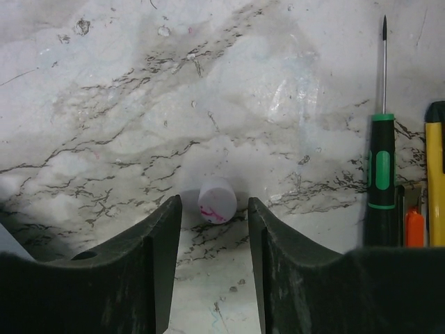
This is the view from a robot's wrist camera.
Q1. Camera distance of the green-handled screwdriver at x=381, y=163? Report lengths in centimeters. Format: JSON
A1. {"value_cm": 14.5}

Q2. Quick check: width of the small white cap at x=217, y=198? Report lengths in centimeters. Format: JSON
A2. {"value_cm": 1.9}

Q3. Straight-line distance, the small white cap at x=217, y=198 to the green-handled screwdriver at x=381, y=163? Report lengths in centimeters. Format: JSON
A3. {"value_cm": 9.0}

